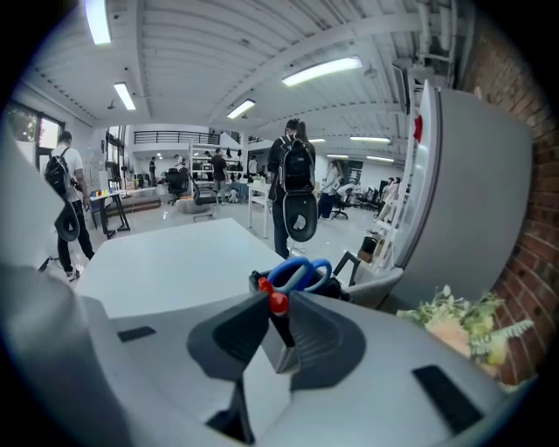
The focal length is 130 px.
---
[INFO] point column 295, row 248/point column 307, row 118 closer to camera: point column 295, row 248
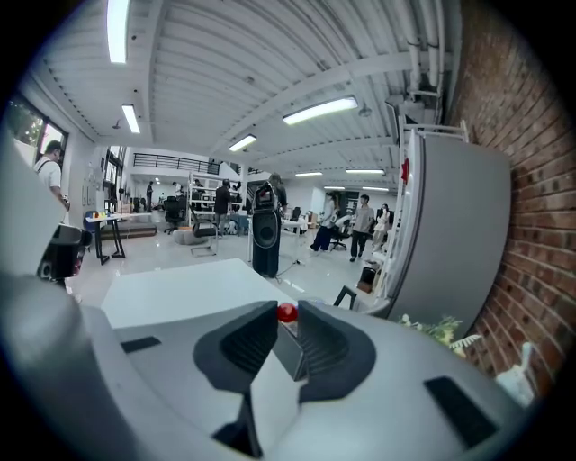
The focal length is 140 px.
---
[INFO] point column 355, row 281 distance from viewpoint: 2.10 m
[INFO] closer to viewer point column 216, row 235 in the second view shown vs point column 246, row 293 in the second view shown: point column 246, row 293 in the second view shown
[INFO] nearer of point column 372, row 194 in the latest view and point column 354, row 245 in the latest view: point column 354, row 245 in the latest view
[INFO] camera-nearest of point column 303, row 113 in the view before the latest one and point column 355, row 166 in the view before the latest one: point column 303, row 113 in the view before the latest one
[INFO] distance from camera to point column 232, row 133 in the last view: 2.77 m
